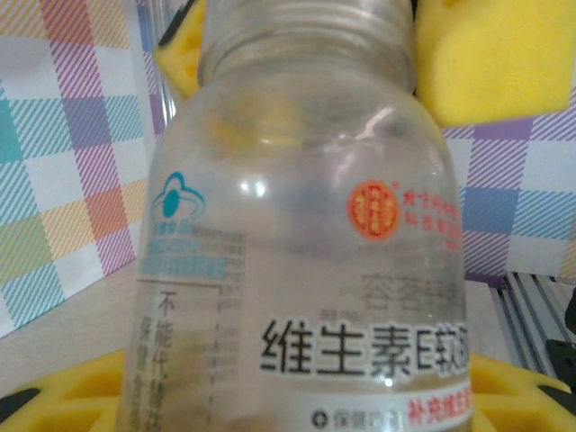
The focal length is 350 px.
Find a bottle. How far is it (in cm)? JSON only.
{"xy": [301, 308], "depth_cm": 4.8}
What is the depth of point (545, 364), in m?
0.45
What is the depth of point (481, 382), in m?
0.07
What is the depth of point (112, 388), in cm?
6.6
